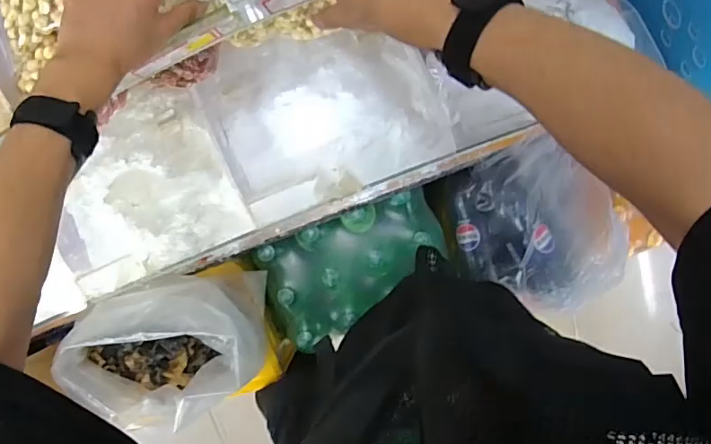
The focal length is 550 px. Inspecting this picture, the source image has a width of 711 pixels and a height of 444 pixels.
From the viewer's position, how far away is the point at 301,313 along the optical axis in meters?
0.90

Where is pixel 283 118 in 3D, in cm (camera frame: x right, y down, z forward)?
(-9.7, -14.5, 75.9)

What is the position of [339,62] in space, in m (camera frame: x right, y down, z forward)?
(-0.017, -0.216, 0.729)

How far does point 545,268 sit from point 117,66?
0.68 m

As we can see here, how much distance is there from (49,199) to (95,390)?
57.9 centimetres

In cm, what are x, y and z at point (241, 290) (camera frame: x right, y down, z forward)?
(-18.2, 11.0, 86.9)

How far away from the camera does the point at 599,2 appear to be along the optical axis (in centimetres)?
64.8

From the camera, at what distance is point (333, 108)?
29.36 inches

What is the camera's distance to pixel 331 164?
750 millimetres

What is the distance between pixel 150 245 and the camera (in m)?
0.74

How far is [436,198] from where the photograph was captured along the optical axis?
97.8 centimetres

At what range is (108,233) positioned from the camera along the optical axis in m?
0.76

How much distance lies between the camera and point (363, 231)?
89.2 centimetres

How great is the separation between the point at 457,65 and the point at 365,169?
18.42 inches

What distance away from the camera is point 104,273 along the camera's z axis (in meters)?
0.75
